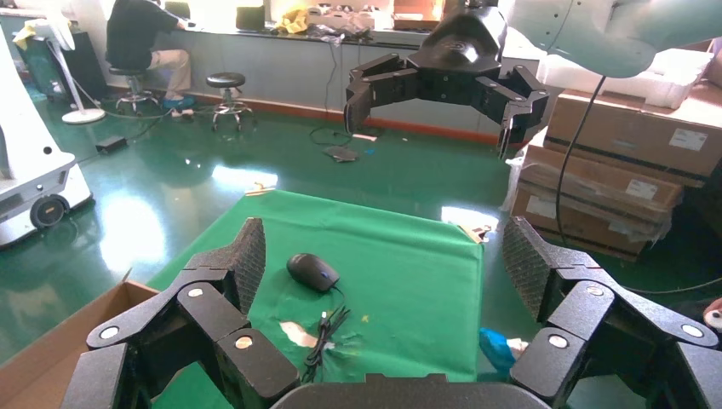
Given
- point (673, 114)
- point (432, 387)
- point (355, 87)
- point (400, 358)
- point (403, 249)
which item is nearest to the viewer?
point (432, 387)

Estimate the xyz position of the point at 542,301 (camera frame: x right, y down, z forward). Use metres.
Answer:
(0.060, 0.031, 0.122)

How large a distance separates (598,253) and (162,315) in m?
2.06

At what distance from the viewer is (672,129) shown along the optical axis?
145.6 centimetres

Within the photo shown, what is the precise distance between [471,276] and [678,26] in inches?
18.62

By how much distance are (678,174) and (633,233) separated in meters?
0.31

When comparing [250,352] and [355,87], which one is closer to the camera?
[250,352]

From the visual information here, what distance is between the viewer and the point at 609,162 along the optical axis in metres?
1.62

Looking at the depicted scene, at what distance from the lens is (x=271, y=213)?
2.766 ft

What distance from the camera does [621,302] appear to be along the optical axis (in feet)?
0.33

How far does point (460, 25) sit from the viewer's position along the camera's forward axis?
32.8 centimetres

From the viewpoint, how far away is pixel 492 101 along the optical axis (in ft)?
0.93

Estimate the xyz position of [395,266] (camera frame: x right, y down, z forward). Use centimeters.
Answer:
(6.5, 11.2, 72.4)

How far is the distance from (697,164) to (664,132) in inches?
6.94

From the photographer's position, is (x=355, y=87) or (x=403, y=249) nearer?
(x=355, y=87)

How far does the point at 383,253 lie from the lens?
2.463ft

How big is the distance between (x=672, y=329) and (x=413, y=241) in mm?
697

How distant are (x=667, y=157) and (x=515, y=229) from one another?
5.980 ft

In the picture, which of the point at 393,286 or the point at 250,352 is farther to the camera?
the point at 393,286

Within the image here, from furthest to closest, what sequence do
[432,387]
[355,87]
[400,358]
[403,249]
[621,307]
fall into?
[403,249], [400,358], [355,87], [621,307], [432,387]

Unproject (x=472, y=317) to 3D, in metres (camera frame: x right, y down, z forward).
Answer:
(0.189, 0.184, 0.630)

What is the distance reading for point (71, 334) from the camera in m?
0.56

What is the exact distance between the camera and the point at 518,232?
14.1 centimetres
